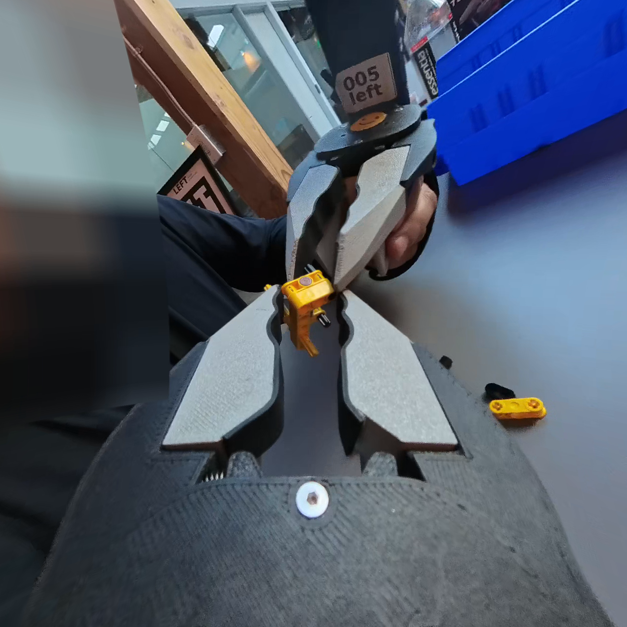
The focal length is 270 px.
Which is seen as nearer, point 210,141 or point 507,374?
point 507,374

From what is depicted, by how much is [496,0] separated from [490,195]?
615 mm

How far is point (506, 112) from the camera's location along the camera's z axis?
0.861 feet

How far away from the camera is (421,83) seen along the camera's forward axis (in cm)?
48.5

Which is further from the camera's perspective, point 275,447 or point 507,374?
point 275,447

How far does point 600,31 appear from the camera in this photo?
20.8 cm

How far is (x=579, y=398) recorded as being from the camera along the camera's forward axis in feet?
0.446

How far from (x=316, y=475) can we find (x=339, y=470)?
21mm

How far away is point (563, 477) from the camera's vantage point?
0.122 meters

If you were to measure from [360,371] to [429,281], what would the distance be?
0.207 m

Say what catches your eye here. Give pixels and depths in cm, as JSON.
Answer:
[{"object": "lego assembly", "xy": [303, 316], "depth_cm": 12.8}, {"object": "yellow flat link", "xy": [517, 408], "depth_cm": 14.3}, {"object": "blue bin", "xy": [546, 80], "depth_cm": 23.7}]

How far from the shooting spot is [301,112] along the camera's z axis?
161.29 inches

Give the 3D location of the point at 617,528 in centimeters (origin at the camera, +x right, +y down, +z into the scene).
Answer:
(11.7, 8.3, 10.4)

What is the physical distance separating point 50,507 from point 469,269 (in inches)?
16.48

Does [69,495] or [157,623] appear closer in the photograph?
[157,623]

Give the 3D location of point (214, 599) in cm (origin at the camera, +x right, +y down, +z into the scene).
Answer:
(-1.4, 4.1, 3.9)

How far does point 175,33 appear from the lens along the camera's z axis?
832mm

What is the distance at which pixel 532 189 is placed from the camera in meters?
0.252
